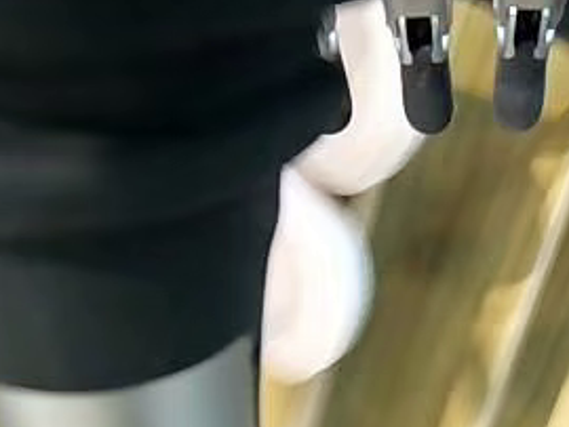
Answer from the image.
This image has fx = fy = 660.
> Find the depth of the surface at (487, 373). I need it in cm.
The surface at (487, 373) sits about 43.2 cm away.
> The surface at (116, 72) — depth (cm)?
Estimated at 4.8 cm.
> Depth of the surface at (331, 99) from the viewer (cm)?
I'd say 6.4 cm.
> How far does the surface at (49, 64) lie from the point of view of this shot (cm)?
It's roughly 4.6 cm from the lens.
> Checking: how far is the surface at (175, 367) from my camera right now (cm)?
5.7 cm or so.
> the surface at (308, 356) further than 50 cm from cam
no
